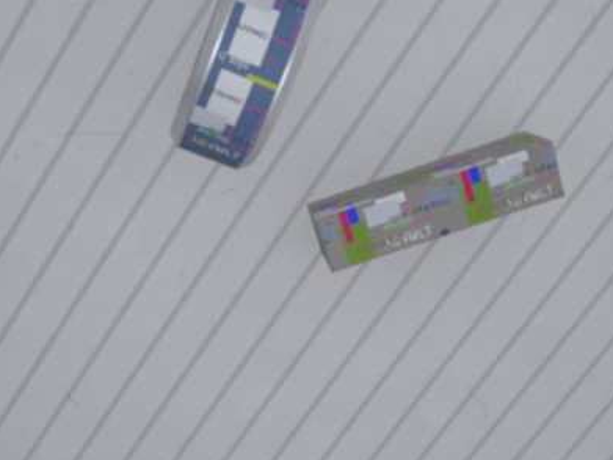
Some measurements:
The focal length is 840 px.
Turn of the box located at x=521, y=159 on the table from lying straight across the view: 17 deg
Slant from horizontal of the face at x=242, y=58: 0 deg
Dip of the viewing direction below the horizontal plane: 74 deg
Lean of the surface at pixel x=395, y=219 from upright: 90 deg
